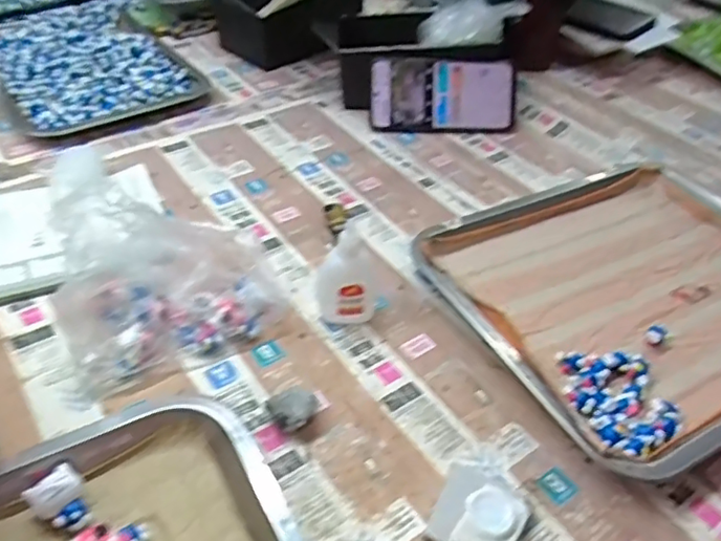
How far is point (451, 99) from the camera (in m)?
0.68
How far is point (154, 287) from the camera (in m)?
0.38
